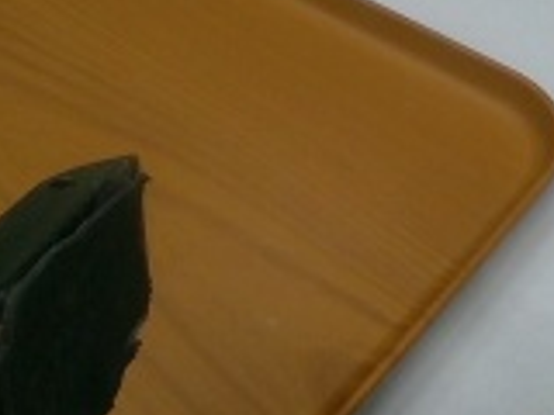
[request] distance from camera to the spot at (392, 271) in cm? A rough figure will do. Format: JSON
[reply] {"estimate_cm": 21}
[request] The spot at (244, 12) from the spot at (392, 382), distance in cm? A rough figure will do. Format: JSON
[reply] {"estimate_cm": 16}
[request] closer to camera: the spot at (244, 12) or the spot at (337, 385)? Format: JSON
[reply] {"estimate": "spot at (337, 385)"}
